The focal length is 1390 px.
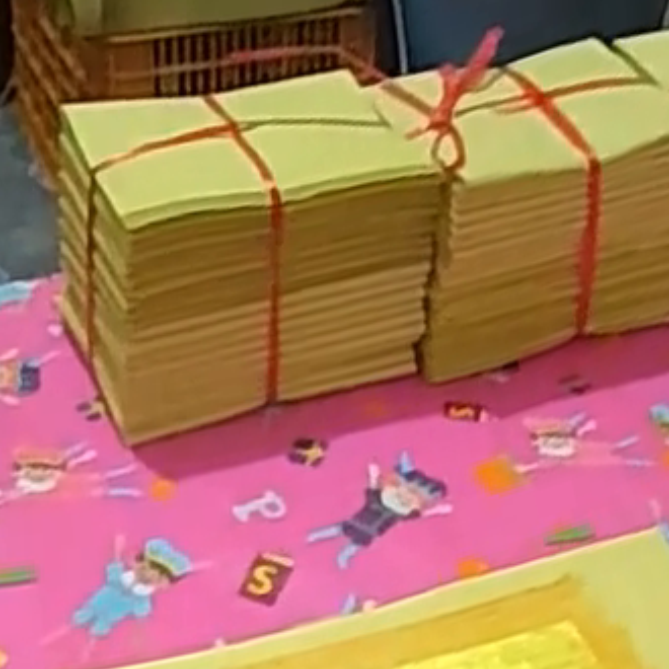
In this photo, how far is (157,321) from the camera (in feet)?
2.174

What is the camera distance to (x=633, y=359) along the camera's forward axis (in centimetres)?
76.6

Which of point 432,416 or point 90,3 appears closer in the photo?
point 432,416

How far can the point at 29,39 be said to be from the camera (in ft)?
6.912

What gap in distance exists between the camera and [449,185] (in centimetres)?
68.1

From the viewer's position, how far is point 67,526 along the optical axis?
64.4 centimetres

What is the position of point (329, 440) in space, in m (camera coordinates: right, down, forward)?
(-0.002, 0.052, 0.691)

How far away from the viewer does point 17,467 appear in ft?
2.214

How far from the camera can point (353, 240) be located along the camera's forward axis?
67.9cm

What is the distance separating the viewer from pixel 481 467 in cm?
68.8

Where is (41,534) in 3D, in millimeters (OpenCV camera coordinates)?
(-131, 89, 640)

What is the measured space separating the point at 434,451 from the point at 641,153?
0.618ft

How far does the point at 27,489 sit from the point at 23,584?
0.199 ft

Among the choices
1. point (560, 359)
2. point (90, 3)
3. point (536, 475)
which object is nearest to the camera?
point (536, 475)

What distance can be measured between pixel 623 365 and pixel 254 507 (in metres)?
0.231

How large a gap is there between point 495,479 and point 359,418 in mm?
77

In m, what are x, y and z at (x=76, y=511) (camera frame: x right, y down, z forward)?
(-0.118, 0.081, 0.652)

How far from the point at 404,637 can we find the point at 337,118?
310 millimetres

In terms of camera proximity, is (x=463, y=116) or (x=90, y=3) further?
(x=90, y=3)

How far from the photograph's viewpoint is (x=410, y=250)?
696mm

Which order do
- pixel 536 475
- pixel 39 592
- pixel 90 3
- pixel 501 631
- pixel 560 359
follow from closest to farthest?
pixel 501 631
pixel 39 592
pixel 536 475
pixel 560 359
pixel 90 3

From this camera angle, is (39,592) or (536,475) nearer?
(39,592)

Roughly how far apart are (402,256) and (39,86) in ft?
5.454
